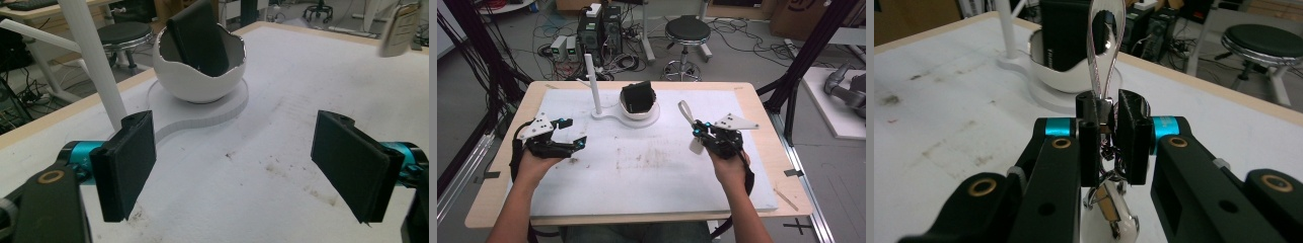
Which of the white bowl located at (x=202, y=80) or the tall white post located at (x=93, y=61) is the shorter distance from the camera?
=> tall white post
How much farther from the viewer is the spot at pixel (x=272, y=12) than the spot at pixel (x=268, y=222) (cm)? Number only.
=> 280.6
Which of the spot at pixel (x=238, y=167) and the spot at pixel (x=219, y=224) is at the front, depth-wise?
=> spot at pixel (x=219, y=224)
In terms of distance to the camera, which is greater: the spot at pixel (x=325, y=95) or the spot at pixel (x=119, y=46)?
=> spot at pixel (x=119, y=46)
i need the depth for the spot at pixel (x=102, y=106)
I need it in cm. Number only.
=> 36.3
What is the Euclidean distance between the tall white post located at (x=93, y=61) and the spot at pixel (x=219, y=224) (cm)? Number only.
=> 19.1
Distance, the spot at pixel (x=325, y=95) to the spot at pixel (x=102, y=106) (cm)? Number only.
=> 36.8
